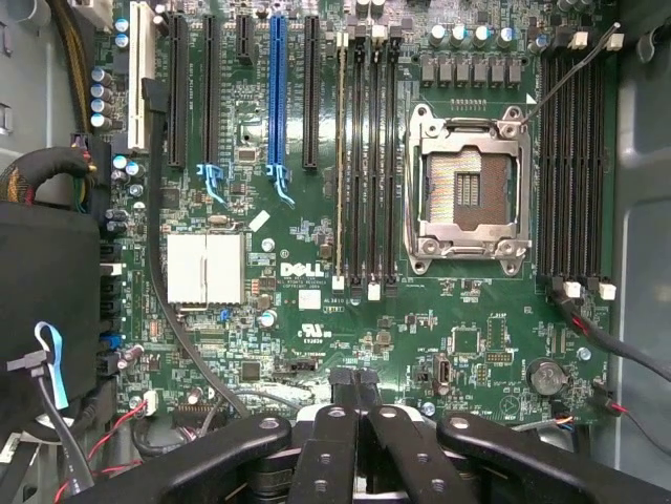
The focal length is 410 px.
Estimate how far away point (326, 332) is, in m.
0.254
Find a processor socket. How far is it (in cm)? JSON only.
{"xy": [467, 179], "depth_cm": 25.0}
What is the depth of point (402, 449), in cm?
8.9
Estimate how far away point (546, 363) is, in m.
0.248
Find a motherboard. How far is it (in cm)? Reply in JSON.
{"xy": [369, 212], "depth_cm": 24.8}
